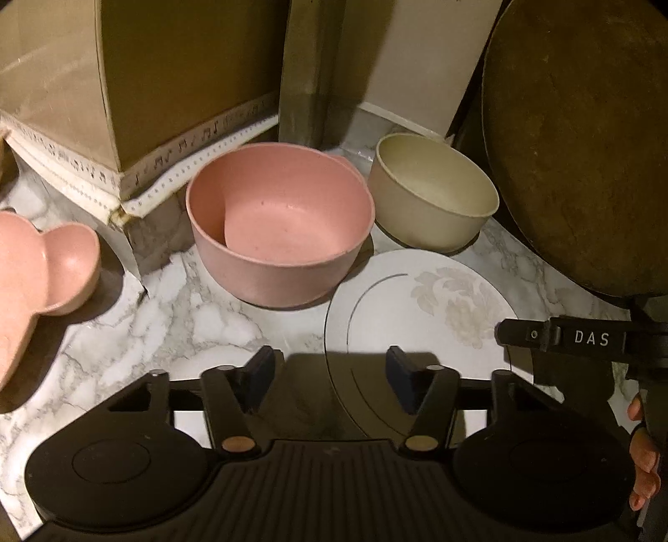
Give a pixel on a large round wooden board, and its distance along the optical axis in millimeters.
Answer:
(585,146), 197 millimeters

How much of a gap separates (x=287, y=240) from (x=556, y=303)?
0.913 ft

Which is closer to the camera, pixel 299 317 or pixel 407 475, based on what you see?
pixel 407 475

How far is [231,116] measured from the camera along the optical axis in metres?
0.207

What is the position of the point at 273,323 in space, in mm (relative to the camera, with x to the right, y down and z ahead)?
(-36, 29, 196)

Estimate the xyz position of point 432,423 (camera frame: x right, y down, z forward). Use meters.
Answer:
(0.025, 0.035, 0.067)

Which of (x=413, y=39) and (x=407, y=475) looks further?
(x=413, y=39)

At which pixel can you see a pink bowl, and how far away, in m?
(280, 221), 0.242 m

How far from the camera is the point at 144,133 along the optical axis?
0.467 feet

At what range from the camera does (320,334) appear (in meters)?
0.198

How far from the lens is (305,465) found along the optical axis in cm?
5.4

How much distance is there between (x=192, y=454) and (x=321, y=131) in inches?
13.18

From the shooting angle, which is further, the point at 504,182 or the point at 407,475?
the point at 504,182

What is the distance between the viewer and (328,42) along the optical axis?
23.4cm

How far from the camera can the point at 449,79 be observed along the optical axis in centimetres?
24.3

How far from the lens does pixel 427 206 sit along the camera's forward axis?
0.693ft

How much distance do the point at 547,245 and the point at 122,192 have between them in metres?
0.390

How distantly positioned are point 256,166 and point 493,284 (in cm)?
22.6

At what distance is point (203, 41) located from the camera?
0.448ft

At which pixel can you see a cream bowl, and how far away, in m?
[434,192], 0.305 m

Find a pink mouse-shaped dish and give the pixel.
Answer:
(38, 275)
